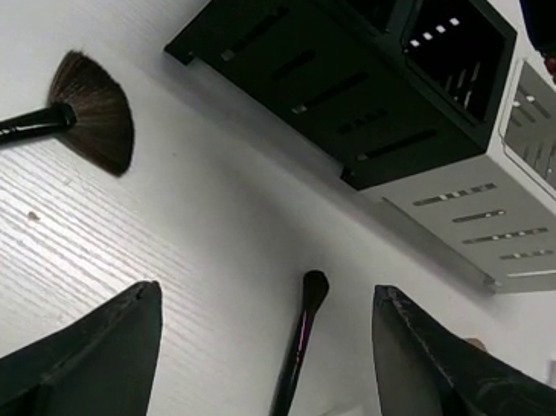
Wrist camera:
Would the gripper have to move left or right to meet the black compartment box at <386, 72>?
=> Right for the black compartment box at <386, 72>.
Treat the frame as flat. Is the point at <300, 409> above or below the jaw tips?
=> In the frame, the point at <300, 409> is below the jaw tips.
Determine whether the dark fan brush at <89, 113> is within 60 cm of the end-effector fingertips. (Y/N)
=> Y.
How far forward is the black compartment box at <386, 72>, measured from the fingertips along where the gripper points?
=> 210 mm or so.
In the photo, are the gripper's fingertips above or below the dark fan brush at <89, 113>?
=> In the photo, the gripper's fingertips are below the dark fan brush at <89, 113>.
